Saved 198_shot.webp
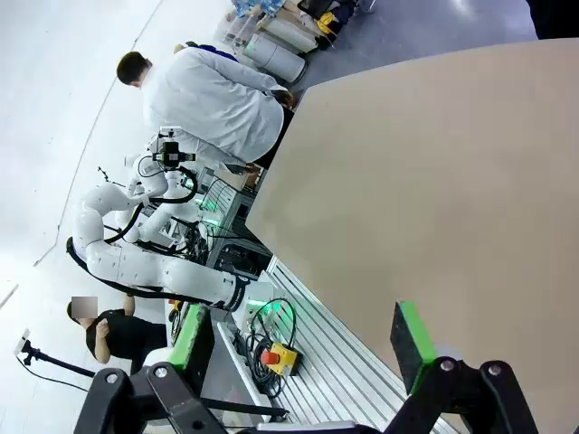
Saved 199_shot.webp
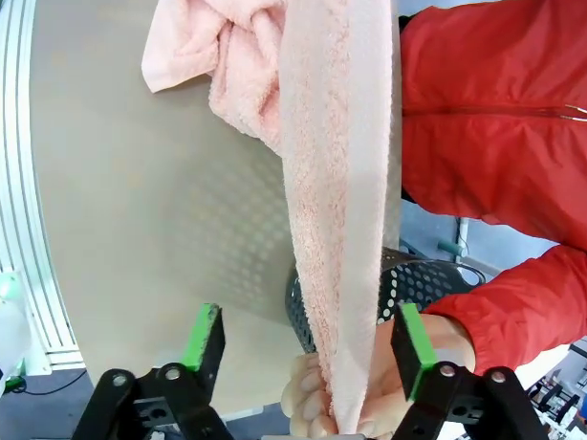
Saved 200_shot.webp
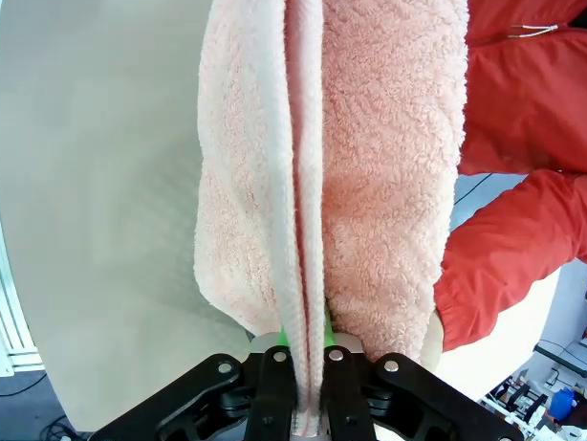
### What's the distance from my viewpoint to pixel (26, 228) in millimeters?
393

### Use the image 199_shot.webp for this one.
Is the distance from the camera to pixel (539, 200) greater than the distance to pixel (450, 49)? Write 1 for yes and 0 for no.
0

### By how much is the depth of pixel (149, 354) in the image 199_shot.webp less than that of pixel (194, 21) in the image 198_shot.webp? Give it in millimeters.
2564

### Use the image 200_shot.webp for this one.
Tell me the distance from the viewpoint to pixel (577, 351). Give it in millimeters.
3609

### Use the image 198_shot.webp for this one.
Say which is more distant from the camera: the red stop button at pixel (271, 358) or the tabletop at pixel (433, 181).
red stop button

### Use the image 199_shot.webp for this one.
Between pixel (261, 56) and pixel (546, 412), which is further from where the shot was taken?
pixel (546, 412)

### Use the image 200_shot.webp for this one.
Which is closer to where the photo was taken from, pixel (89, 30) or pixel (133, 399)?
pixel (89, 30)

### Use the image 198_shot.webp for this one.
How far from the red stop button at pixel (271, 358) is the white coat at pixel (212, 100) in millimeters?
1120

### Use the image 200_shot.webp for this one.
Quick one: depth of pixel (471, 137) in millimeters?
423

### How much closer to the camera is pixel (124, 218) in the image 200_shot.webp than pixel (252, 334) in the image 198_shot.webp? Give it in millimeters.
618

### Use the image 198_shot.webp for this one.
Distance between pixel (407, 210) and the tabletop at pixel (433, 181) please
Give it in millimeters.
70

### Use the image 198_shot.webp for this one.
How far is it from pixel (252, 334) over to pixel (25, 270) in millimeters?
3185

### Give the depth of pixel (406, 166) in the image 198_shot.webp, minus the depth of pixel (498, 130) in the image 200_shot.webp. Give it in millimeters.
216

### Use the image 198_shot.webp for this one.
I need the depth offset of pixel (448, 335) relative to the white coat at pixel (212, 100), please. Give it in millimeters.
-997

